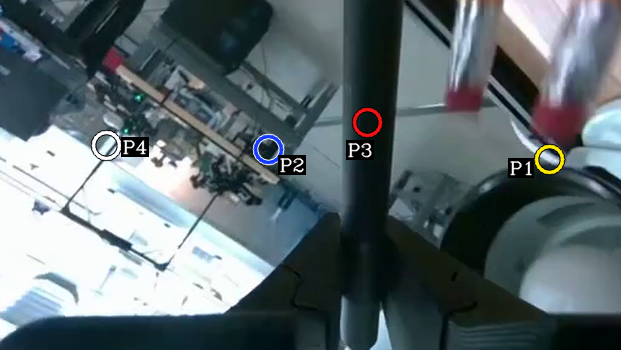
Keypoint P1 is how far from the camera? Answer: 0.9 ft
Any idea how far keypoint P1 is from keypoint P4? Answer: 12.4 ft
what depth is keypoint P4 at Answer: 11.5 ft
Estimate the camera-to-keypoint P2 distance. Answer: 10.2 ft
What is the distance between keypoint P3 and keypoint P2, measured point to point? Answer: 10.0 ft
